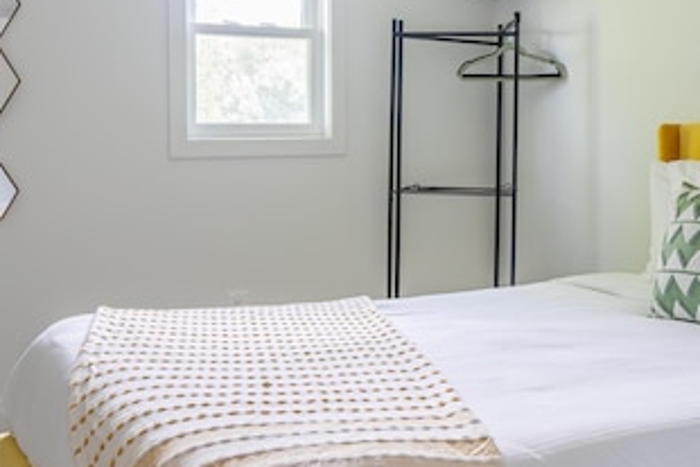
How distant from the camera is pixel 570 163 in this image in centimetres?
436

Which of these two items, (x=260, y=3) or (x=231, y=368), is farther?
(x=260, y=3)

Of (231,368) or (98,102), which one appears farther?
(98,102)

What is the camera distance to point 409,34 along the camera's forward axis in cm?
444

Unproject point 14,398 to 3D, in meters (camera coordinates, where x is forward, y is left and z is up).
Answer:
(2.62, 0.81, -0.40)

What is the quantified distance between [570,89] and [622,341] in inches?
85.7

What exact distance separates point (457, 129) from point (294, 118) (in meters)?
0.80

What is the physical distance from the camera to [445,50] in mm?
4735

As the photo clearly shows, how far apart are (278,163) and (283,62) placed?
0.47 metres

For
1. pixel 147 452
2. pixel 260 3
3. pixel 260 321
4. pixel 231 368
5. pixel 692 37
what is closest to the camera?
pixel 147 452

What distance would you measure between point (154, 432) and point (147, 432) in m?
0.02

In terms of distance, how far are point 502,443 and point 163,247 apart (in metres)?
2.86

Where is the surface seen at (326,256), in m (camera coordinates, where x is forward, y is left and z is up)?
(4.56, 0.10, -0.10)

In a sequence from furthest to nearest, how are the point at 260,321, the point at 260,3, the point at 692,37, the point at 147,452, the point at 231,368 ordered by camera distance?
the point at 260,3 → the point at 692,37 → the point at 260,321 → the point at 231,368 → the point at 147,452

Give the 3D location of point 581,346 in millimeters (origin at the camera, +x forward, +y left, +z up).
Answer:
(2345, -547, -268)

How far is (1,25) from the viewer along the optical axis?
3.93 metres

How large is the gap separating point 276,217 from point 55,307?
37.5 inches

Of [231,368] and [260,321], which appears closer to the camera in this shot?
[231,368]

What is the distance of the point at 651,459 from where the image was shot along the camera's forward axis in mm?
1610

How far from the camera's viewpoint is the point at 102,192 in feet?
13.6

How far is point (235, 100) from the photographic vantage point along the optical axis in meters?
4.45

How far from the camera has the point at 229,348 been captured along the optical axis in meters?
2.31

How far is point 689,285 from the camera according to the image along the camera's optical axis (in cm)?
257
